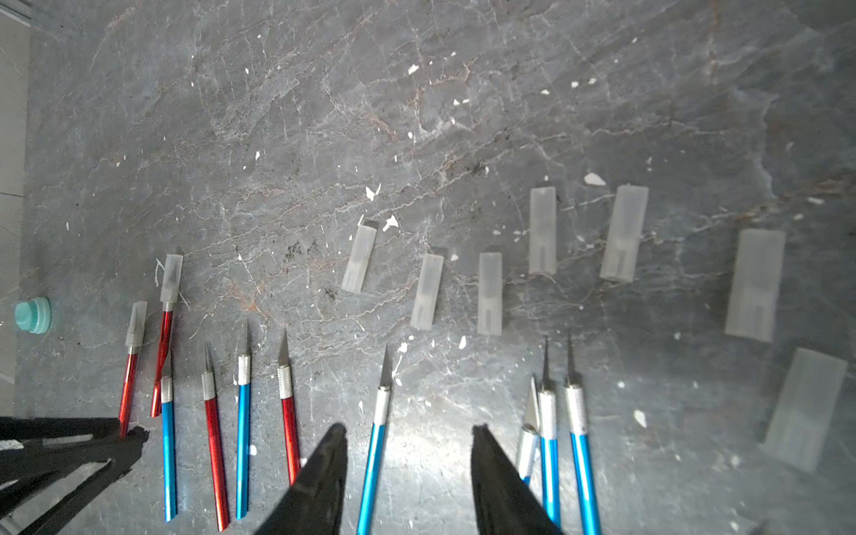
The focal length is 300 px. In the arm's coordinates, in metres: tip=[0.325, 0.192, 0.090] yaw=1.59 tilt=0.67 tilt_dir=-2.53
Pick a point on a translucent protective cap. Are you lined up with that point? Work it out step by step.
Translucent protective cap: pixel (364, 240)
Where the gripper would land, going straight down: (470, 376)
Offset right in the picture ~ -0.066 m
Offset up in the picture ~ 0.073 m
Picture right, in the arm's axes = (cos(yaw), sin(yaw)) = (cos(1.59), sin(1.59)) = (-0.019, 1.000)
Picture up, in the arm's axes = (-sin(yaw), cos(yaw)) = (-1.000, -0.019)
Move = offset right * picture right + offset up * picture up = -0.066 * (-0.019, 1.000) + 0.073 * (-1.000, -0.019) = (-0.072, -0.067) m
Goal = tip + move = (0.325, 0.192) + (-0.072, -0.067) = (0.253, 0.125) m
Distance to move = sqrt((-0.072)**2 + (-0.067)**2) = 0.098 m
Lined up (within 0.02 m)? 0.098 >= 0.02, so no
